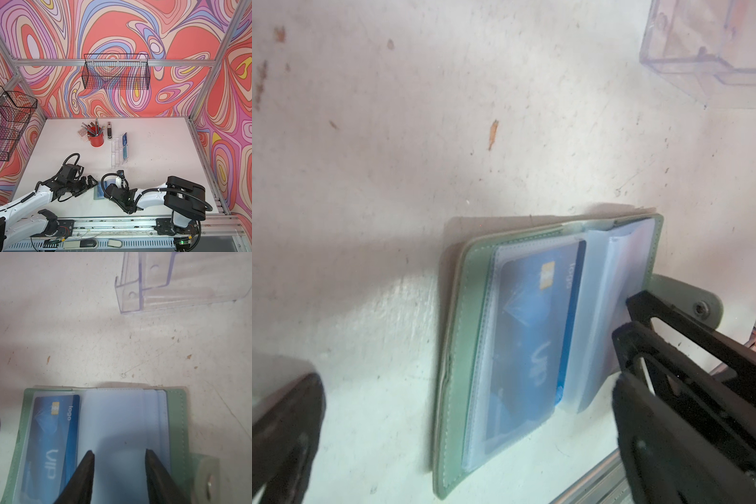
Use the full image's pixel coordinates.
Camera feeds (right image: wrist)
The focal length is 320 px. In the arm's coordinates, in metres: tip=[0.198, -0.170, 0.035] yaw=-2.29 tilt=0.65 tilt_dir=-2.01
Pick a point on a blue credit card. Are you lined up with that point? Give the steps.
Blue credit card: pixel (533, 327)
Going straight down, the gripper lands at: (418, 343)
Offset right in the image ≈ 0.058 m
Offset up in the image ≈ -0.017 m (as if seen from straight overhead; perspective puts the point's pixel above the landing spot)
Image right, in the arm's axes = (cos(yaw), sin(yaw)) = (cos(-2.29), sin(-2.29)) = (-0.659, -0.752)
Image up, in the arm's axes = (-sin(yaw), cos(yaw)) = (0.752, -0.659)
Move = offset right × image right + offset up × image up = 0.058 × (-0.659, -0.752) + (-0.017) × (0.752, -0.659) = (-0.051, -0.032) m
Goal = tip + move = (0.198, -0.170) + (-0.051, -0.032) = (0.147, -0.202) m
Length of the move = √((-0.051)² + (-0.032)²) = 0.060 m
Lined up (within 0.02 m)? 0.060 ≥ 0.02, so no
